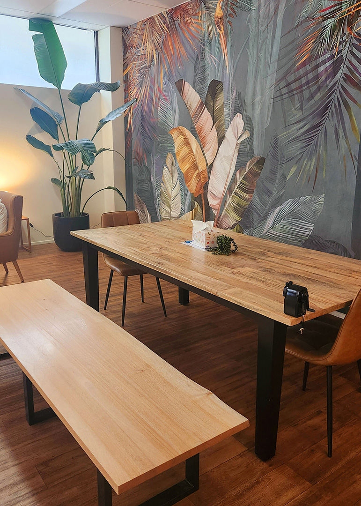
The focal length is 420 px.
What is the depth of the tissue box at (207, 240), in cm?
261.1
